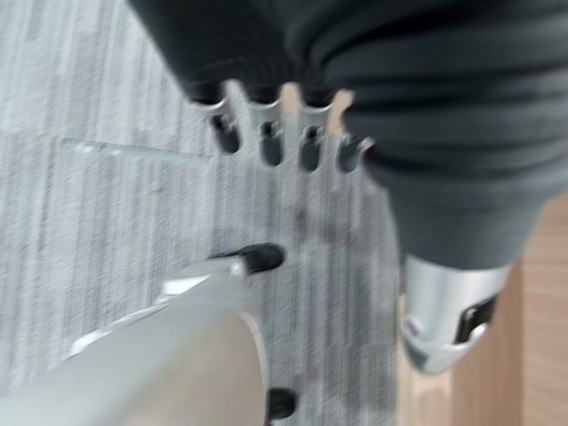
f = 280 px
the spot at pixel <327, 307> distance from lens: 69.2 centimetres.
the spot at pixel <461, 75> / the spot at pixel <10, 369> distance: 81.0 centimetres.
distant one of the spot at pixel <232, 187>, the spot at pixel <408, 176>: The spot at pixel <232, 187>.
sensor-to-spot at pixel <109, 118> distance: 61.5 centimetres.
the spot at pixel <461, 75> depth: 4.6 centimetres.
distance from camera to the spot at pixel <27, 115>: 58.0 centimetres.
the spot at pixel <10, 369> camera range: 53.3 centimetres.
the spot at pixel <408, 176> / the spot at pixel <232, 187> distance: 62.9 centimetres.
